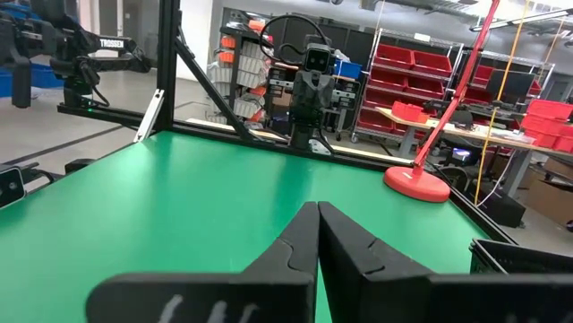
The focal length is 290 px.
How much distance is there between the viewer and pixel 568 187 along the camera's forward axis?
2.843 metres

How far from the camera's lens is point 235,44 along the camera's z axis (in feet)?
8.519

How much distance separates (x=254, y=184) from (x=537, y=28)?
5871 mm

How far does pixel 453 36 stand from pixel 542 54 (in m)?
1.385

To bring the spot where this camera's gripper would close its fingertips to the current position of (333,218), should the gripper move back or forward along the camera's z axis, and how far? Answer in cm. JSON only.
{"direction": "back", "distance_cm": 2.1}

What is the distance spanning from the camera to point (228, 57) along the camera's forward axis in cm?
263.6

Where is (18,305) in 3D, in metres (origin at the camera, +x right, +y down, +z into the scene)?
(-0.227, 0.121, 0.242)

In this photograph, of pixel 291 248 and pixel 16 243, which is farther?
pixel 16 243

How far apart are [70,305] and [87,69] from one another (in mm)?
673

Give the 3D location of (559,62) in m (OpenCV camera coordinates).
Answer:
(4.078, -1.492, 4.301)

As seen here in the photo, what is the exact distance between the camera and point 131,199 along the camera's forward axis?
0.424 m

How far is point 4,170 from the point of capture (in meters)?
0.347

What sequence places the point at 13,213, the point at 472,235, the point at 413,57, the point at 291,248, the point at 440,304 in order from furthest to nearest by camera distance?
the point at 413,57 > the point at 472,235 > the point at 13,213 > the point at 291,248 > the point at 440,304

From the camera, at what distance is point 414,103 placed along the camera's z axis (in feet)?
13.592

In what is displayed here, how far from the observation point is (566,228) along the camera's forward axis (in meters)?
2.754

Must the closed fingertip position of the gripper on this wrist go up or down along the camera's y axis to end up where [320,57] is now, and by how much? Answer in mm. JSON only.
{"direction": "up", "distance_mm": 224}

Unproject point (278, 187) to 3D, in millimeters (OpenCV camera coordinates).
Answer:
(-17, 49, 561)

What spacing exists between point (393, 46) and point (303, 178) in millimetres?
4226

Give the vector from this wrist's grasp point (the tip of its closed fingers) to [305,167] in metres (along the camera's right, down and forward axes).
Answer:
(0.032, -0.006, 0.580)

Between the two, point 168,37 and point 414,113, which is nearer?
point 168,37

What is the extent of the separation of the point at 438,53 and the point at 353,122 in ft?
5.168

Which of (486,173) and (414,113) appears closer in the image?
(414,113)

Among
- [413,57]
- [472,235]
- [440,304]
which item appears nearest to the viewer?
[440,304]

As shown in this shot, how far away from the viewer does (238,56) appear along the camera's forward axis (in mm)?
2624

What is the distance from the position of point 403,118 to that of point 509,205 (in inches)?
50.25

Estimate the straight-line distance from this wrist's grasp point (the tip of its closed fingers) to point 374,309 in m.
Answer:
0.058

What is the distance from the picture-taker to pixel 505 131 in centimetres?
253.0
